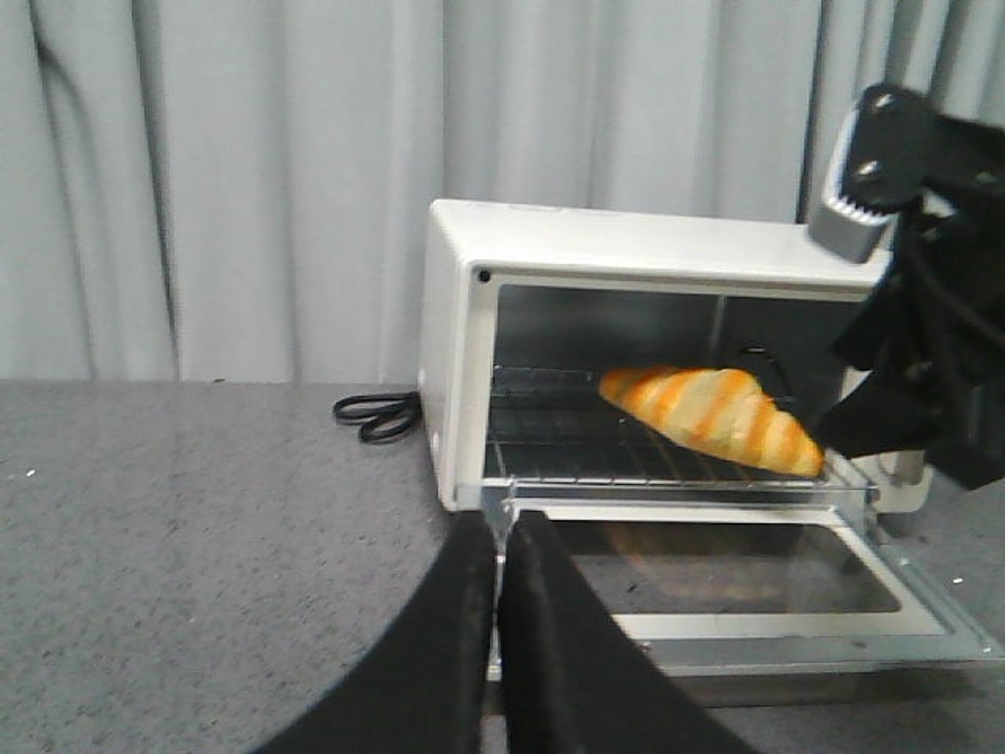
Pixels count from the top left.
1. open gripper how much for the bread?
0.060 m
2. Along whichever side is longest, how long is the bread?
0.144 m
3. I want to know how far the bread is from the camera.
0.513 m
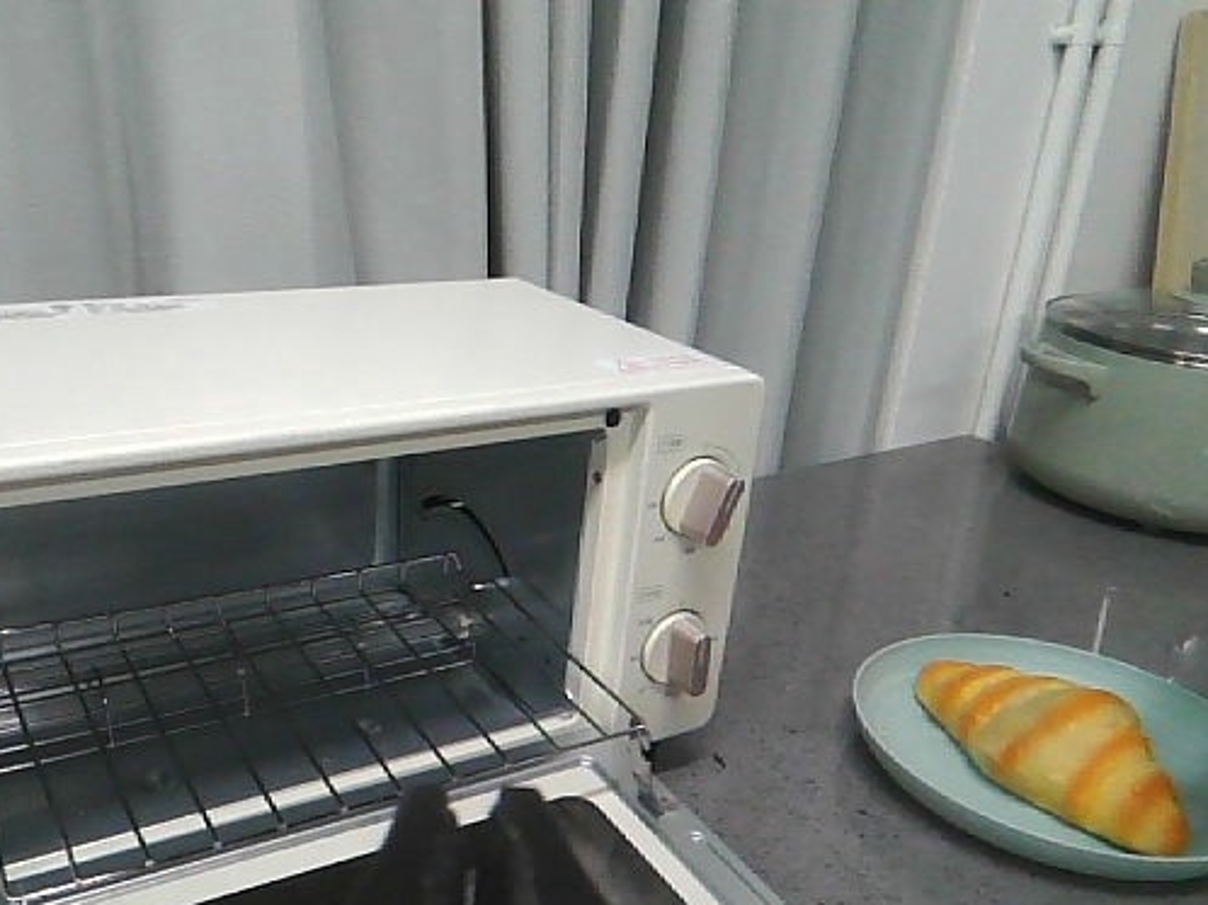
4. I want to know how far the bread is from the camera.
0.558 m
